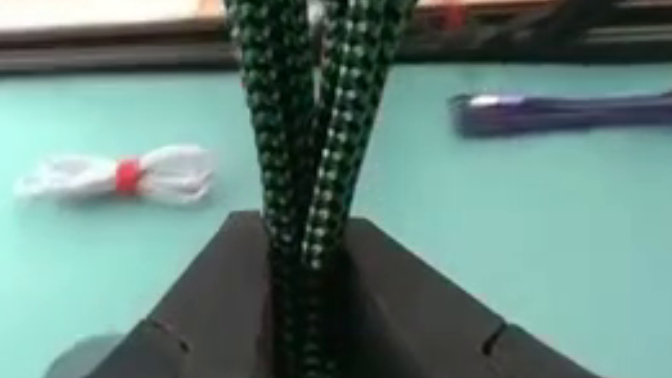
What's the distance from my viewpoint to the spot at (299, 88)?
From the lens, the spot at (299, 88) is about 9.0cm away.
Is the spot at (541, 255) farther from the camera than the spot at (27, 63), or is it the other way around?
Of the pair the spot at (541, 255) and the spot at (27, 63), the one farther out is the spot at (27, 63).
need distance the spot at (299, 88) to the spot at (27, 63)
The distance from the spot at (299, 88) to the spot at (27, 63) is 63.3cm.
does the spot at (243, 189) sit closer to the lens than the spot at (209, 297) does
Yes or no?
no
